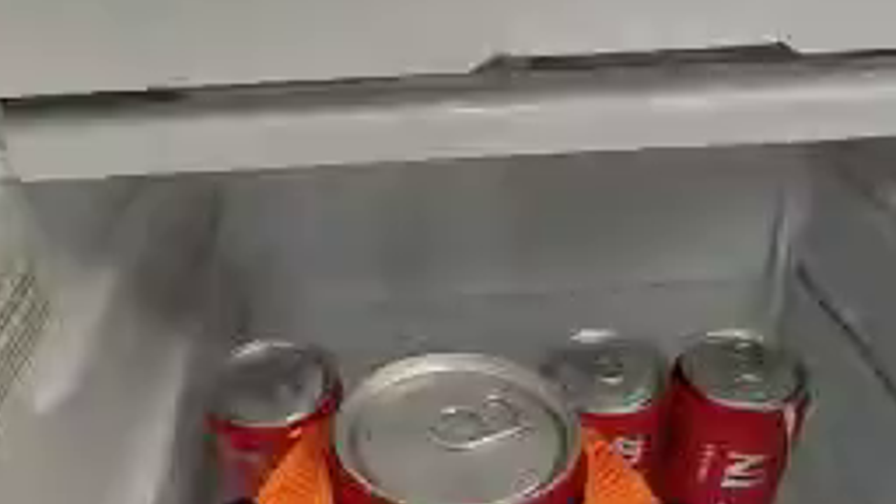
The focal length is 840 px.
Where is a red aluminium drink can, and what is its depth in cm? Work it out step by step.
Position in the image: (610, 372)
Edge pixels: (564, 343), (663, 421)
Span in pixels = √((663 − 564)² + (421 − 343)²) = 126 px
True span ≈ 5.3 cm
Depth = focal length × true span / span in pixels = 840 × 5.3 / 126 = 35.3 cm
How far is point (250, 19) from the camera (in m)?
0.194
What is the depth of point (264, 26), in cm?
19.6
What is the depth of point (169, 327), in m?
0.385
